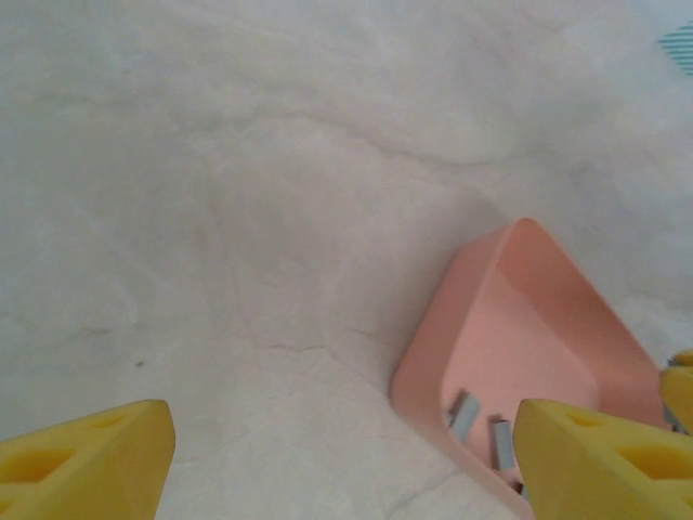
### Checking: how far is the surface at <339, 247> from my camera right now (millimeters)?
~216 millimeters.

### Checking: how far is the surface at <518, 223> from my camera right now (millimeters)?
~231 millimeters.

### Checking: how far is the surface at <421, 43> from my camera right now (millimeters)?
~279 millimeters.

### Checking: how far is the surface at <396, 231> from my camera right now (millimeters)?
~237 millimeters.

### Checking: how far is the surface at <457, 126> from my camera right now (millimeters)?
~282 millimeters.

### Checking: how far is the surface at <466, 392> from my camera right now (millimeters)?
~235 millimeters.

